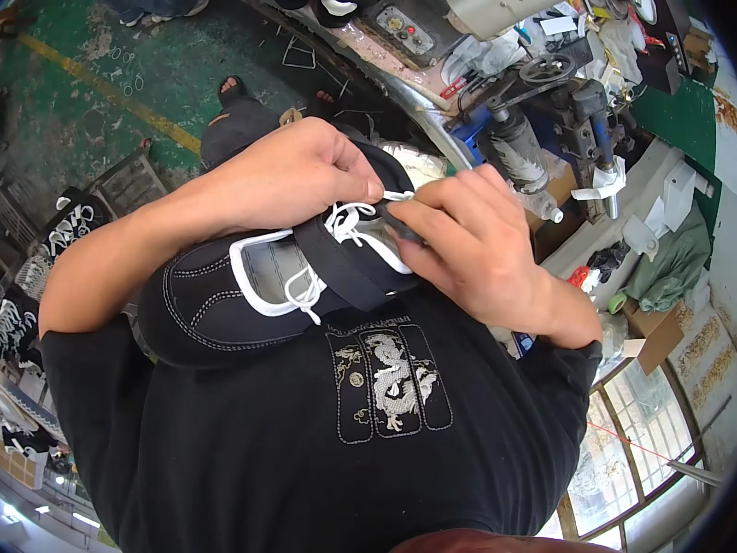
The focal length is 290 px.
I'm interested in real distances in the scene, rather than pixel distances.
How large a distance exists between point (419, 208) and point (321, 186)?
0.063 m

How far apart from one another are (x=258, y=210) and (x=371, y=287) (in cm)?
8.4

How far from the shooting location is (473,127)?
0.493 m

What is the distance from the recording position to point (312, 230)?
169 millimetres

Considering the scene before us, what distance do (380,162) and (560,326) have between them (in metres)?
0.311

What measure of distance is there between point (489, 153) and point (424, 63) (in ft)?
0.724

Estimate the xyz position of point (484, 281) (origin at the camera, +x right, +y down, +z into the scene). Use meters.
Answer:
(0.066, 0.003, 0.152)

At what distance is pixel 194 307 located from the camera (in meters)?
0.122

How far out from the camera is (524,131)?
394mm

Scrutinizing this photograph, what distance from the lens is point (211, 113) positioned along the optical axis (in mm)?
959

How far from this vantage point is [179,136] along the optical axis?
38.65 inches

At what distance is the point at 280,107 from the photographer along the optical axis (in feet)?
3.385

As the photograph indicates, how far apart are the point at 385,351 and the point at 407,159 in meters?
0.695

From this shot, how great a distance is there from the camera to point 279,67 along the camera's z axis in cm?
91.5

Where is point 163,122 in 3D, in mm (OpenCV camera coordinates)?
(-939, -716, 915)

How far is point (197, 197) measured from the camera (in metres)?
0.134

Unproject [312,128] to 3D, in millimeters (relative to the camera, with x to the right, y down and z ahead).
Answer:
(-32, -89, 152)
